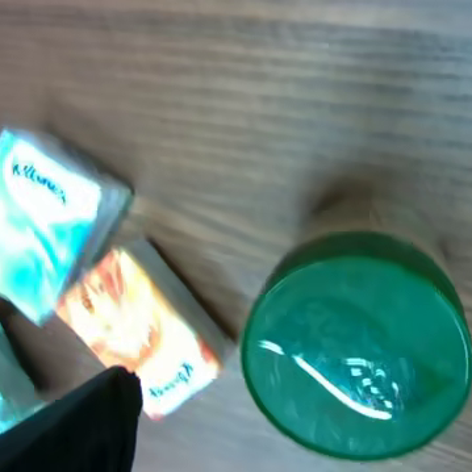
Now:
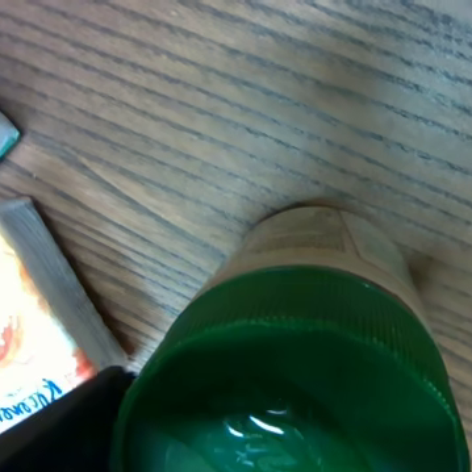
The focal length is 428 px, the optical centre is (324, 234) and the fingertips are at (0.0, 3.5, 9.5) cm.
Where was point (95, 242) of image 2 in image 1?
[197, 260]
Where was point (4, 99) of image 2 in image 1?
[119, 169]
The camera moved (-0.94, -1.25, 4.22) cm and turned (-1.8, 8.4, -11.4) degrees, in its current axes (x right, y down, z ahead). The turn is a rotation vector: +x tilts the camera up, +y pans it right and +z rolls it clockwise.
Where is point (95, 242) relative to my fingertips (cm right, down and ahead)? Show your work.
In image 1: (197, 260)
Lens distortion: small
Without the rotation = (197, 260) rotated by (1.8, -8.4, 11.4) degrees = (124, 214)
Parallax in x = 124 − 95 = 29 px
Pixels from centre = 124 − 324 = -200 px
Depth = (focal length × move right − pixels from centre × move ahead) ÷ parallax = (428 × (-0.94) − (-200) × 4.22) ÷ 29 = (-402.32 − (-844)) ÷ 29 = 441.68 ÷ 29 = 15.2 cm
Right of the camera = (x − centre x) × depth ÷ focal length = (95 − 324) × 15.2 ÷ 428 = -8.1 cm
Down from the camera = (y − centre y) × depth ÷ focal length = (242 − 234) × 15.2 ÷ 428 = 0.3 cm
Offset = (right, down, depth) − fingertips = (-8.1, 0.3, 15.2) − (0.0, 3.5, 9.5) = (-8.1, -3.2, 5.7) cm
If I closed now, would that point be between the fingertips? no
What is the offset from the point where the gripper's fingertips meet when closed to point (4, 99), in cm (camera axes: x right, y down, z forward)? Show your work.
In image 1: (119, 169)
Lens distortion: small
Without the rotation = (119, 169) rotated by (1.8, -8.4, 11.4) degrees = (55, 100)
Parallax in x = 55 − 4 = 51 px
Pixels from centre = 55 − 324 = -269 px
Depth = (focal length × move right − pixels from centre × move ahead) ÷ parallax = (428 × (-0.94) − (-269) × 4.22) ÷ 51 = (-402.32 − (-1135.18)) ÷ 51 = 732.86 ÷ 51 = 14.4 cm
Right of the camera ≈ -10.9 cm
Down from the camera ≈ -4.6 cm
Offset = (right, down, depth) − fingertips = (-10.9, -4.6, 14.4) − (0.0, 3.5, 9.5) = (-10.9, -8.1, 4.9) cm
If I closed now, would that point be between the fingertips? no
